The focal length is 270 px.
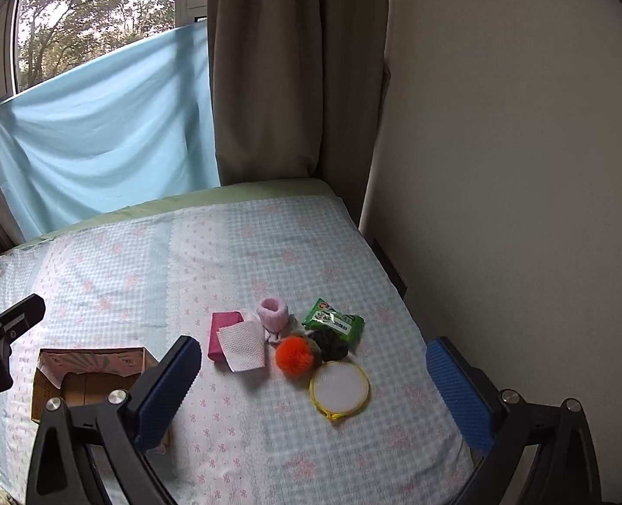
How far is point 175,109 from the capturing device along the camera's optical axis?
0.835 metres

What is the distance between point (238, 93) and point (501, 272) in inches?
33.87

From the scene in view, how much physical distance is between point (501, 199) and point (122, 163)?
129.9cm

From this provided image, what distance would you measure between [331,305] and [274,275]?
0.155 meters

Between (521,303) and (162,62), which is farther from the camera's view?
(162,62)

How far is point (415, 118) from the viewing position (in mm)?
642

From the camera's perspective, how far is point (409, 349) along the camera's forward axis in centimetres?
49.9

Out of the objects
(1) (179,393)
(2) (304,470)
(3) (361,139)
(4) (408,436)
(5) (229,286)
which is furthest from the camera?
(3) (361,139)

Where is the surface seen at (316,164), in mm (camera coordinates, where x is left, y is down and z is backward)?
(-20, -326, -951)

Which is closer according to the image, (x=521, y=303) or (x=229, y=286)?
(x=521, y=303)

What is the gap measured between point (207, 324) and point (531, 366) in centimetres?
70.1

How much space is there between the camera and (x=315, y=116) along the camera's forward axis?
31.67 inches

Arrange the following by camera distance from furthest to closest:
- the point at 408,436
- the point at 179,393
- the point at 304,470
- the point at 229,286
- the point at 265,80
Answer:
the point at 265,80 → the point at 229,286 → the point at 408,436 → the point at 304,470 → the point at 179,393

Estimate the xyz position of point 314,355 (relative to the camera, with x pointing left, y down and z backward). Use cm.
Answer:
(-0.6, 18.9, -46.2)

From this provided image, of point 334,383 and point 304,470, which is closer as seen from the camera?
point 304,470

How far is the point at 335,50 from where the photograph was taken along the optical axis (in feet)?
2.150

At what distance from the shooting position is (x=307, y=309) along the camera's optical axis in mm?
569

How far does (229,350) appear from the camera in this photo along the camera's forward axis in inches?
17.82

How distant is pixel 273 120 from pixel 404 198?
0.480 metres

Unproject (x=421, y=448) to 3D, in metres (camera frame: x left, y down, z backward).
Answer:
(-0.200, 0.349, -0.350)

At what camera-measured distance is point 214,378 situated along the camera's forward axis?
449mm

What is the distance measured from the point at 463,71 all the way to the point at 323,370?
708 millimetres

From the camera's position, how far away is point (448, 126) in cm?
52.9
